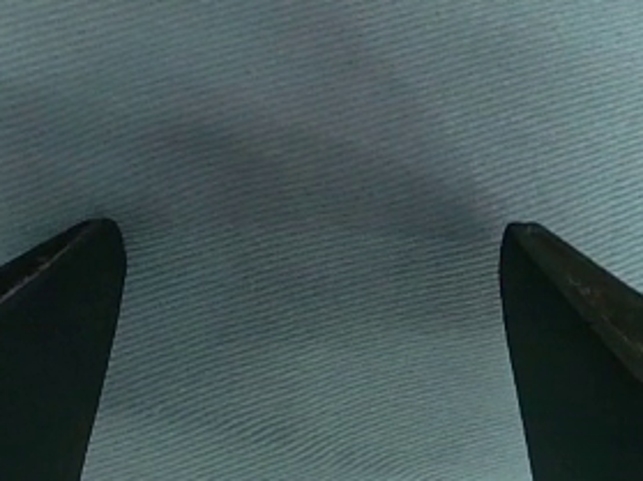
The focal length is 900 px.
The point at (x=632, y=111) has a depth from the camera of 6.5 inches.
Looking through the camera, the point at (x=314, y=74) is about 6.0 inches away.
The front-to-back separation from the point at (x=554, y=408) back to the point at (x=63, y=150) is 1.2 inches.
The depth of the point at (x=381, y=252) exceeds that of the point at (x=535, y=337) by 1.6 inches.
